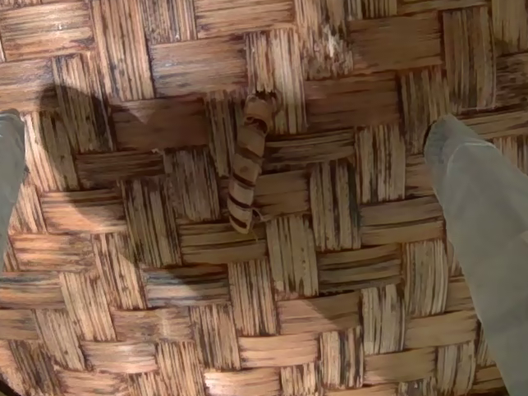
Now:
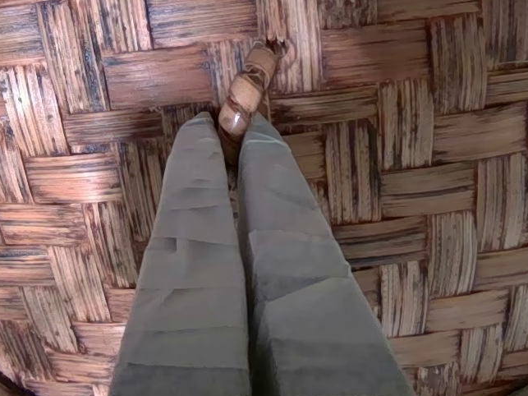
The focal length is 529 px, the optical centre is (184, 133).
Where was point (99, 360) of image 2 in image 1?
[105, 377]
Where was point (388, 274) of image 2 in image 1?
[368, 297]
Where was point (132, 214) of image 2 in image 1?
[136, 243]
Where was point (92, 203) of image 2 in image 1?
[100, 233]
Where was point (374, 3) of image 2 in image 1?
[350, 58]
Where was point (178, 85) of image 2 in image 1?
[178, 129]
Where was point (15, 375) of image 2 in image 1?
[25, 392]
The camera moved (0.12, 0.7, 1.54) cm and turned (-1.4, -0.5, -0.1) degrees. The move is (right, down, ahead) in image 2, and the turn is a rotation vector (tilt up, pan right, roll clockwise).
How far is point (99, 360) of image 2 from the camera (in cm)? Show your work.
Same point in image 1: (105, 377)
Lens distortion: small
With the camera's turn undone = (105, 377) rotated by (1.4, 0.5, 0.1) degrees = (110, 361)
Disparity in x = 110 − 99 = 11 px
Pixels from centre = 110 − 184 = -74 px
Depth = (focal length × move right − pixels from centre × move ahead) / disparity = (529 × 0.12 − (-74) × 1.54) / 11 = (63.48 − (-113.96)) / 11 = 177.44 / 11 = 16.1 cm
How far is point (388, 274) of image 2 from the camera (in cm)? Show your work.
Same point in image 1: (368, 297)
Lens distortion: small
With the camera's turn undone = (368, 297) rotated by (1.4, 0.5, 0.1) degrees = (372, 284)
Disparity in x = 372 − 388 = -16 px
Pixels from centre = 372 − 184 = 188 px
Depth = (focal length × move right − pixels from centre × move ahead) / disparity = (529 × 0.12 − 188 × 1.54) / (-16) = (63.48 − 289.52) / (-16) = -226.04 / (-16) = 14.1 cm
